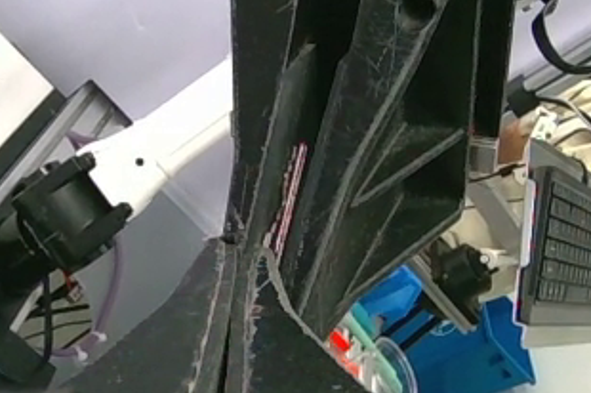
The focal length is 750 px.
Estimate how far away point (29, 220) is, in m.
0.57
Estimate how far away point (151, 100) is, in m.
0.89
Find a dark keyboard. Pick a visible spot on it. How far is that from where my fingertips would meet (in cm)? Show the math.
Where the fingertips would meet: at (239, 259), depth ≈ 14.9 cm
Dark keyboard: at (576, 254), depth ≈ 75.7 cm
Forward = object depth − fingertip depth = 75.7 − 14.9 = 60.8 cm
Right of the fingertips ≈ 32.1 cm
Down from the fingertips ≈ 6.6 cm
Distance = √(forward² + right² + down²) = √(60.8² + 32.1² + 6.6²) = 69.1 cm
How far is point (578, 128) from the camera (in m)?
0.75
